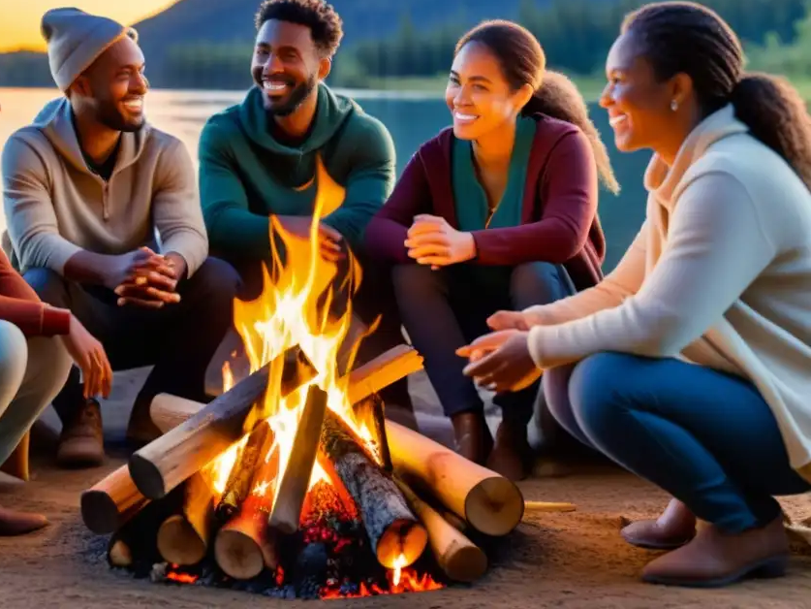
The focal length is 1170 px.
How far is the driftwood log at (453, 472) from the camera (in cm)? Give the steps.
Opposite edges: (389, 446), (523, 515)
Real size ≈ 37.2 cm
Apparent size = √((523 - 389)² + (515 - 446)²) = 151 px
Depth = focal length · real size / apparent size = 1170 · 37.2 / 151 = 288.2 cm
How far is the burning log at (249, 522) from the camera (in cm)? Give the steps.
Opposite edges: (249, 436), (253, 578)
Real size ≈ 33.5 cm
Apparent size = √((253 - 249)² + (578 - 436)²) = 142 px
Depth = focal length · real size / apparent size = 1170 · 33.5 / 142 = 276.0 cm
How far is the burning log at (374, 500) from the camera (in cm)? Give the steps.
Opposite edges: (331, 413), (406, 567)
Real size ≈ 41.4 cm
Apparent size = √((406 - 331)² + (567 - 413)²) = 171 px
Depth = focal length · real size / apparent size = 1170 · 41.4 / 171 = 283.3 cm
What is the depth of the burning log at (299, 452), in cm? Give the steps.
Opposite edges: (318, 385), (281, 534)
Real size ≈ 37.3 cm
Apparent size = √((318 - 281)² + (534 - 385)²) = 154 px
Depth = focal length · real size / apparent size = 1170 · 37.3 / 154 = 283.4 cm
